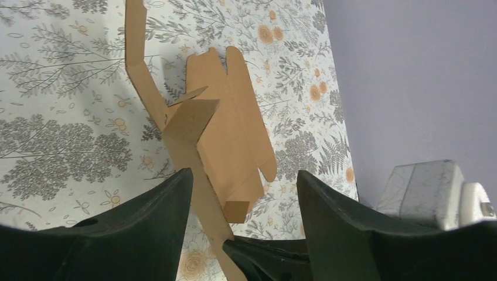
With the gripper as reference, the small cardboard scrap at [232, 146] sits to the left.
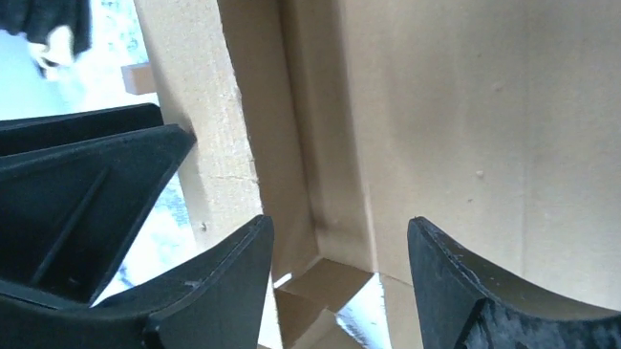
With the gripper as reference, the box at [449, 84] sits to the right.
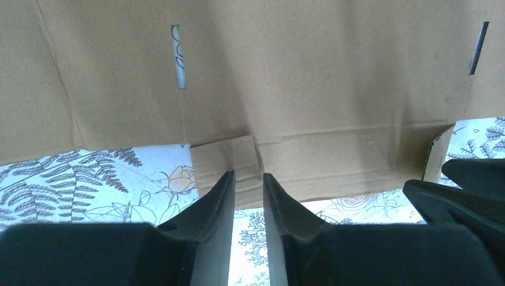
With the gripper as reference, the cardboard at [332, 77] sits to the right.
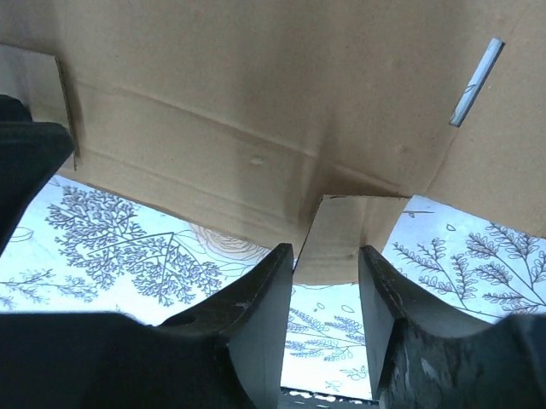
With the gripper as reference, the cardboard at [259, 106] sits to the left.
